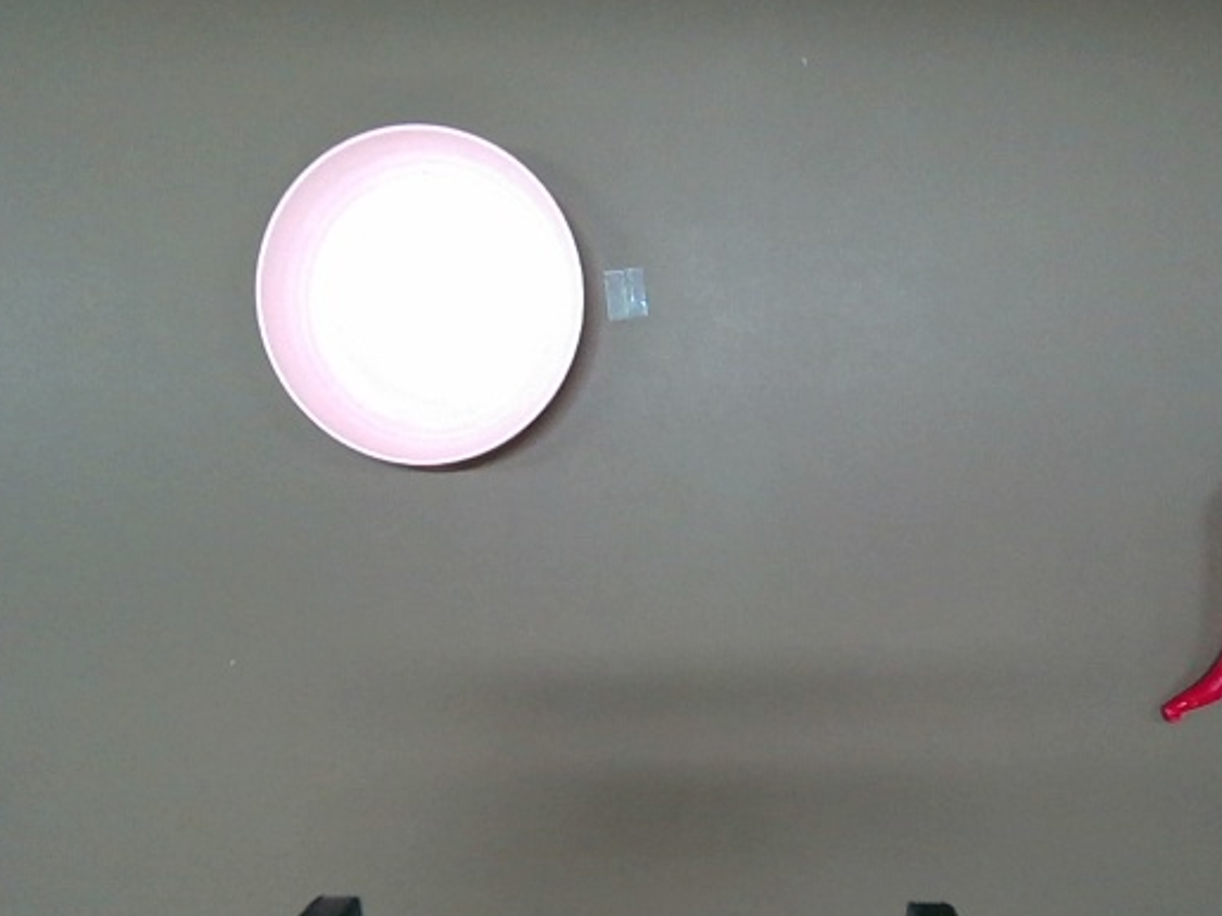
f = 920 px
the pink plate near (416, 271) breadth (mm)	196
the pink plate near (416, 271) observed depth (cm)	56.0
